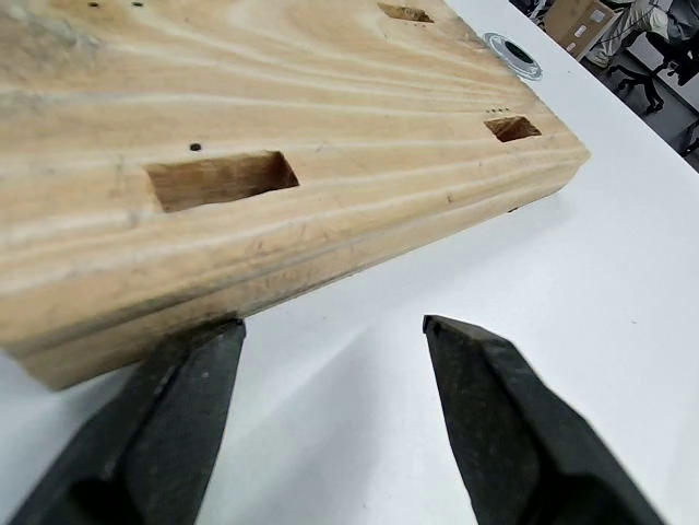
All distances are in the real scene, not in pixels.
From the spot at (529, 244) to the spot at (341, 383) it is 140 mm.
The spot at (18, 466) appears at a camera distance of 74 mm.
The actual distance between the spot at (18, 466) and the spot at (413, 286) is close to 131 mm.
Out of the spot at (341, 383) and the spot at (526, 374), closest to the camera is the spot at (526, 374).
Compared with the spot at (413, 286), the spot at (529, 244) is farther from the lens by 43 mm.
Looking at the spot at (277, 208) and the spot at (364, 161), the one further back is the spot at (364, 161).
